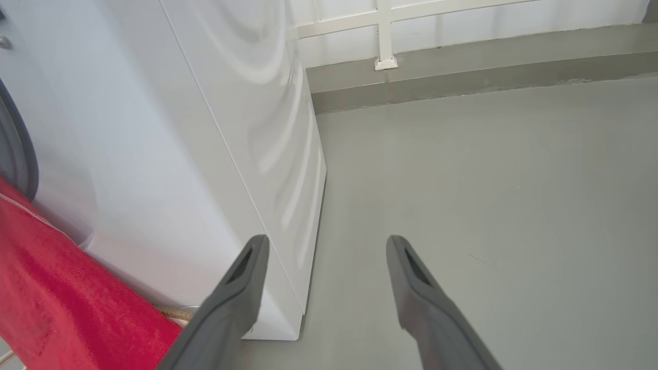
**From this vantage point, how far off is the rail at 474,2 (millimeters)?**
988

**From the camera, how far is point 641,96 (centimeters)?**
83.7

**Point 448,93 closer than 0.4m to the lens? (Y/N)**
N

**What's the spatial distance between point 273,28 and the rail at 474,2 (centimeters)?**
82.9

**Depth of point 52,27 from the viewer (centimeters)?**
16.5

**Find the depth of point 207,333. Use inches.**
2.5

